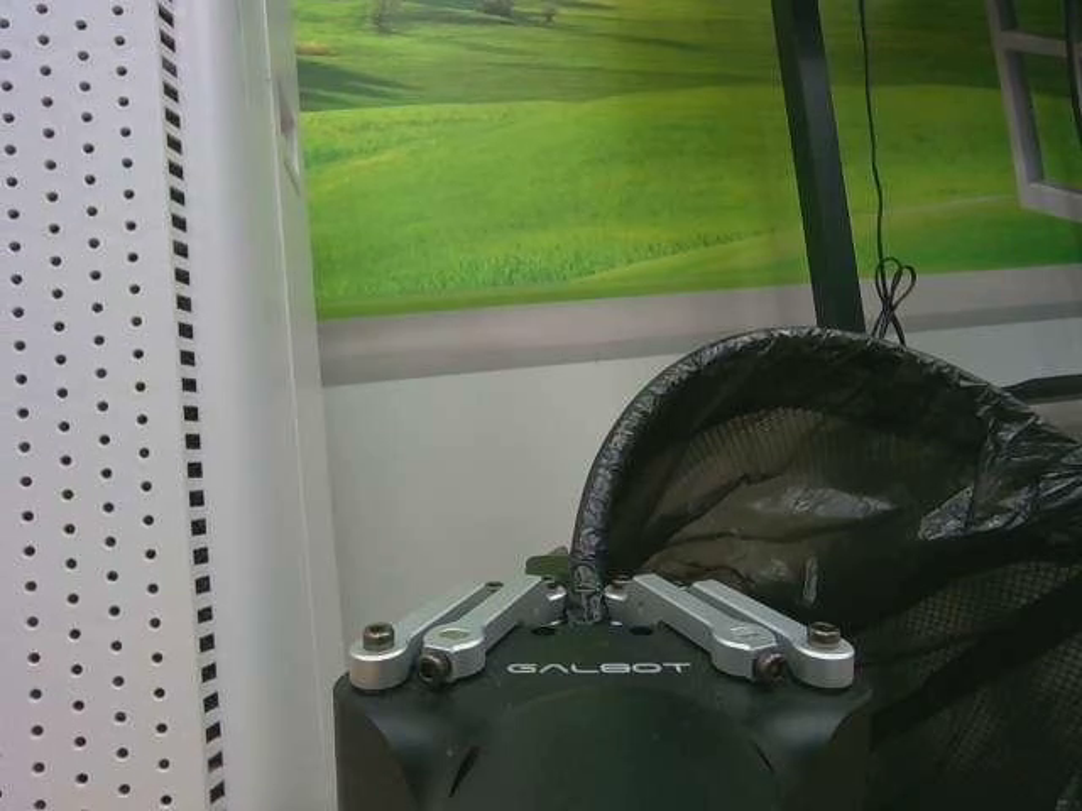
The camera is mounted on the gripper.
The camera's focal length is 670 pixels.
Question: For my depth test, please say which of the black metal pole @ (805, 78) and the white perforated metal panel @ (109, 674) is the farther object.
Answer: the black metal pole

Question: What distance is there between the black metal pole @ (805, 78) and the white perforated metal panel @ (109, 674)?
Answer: around 89.6 cm

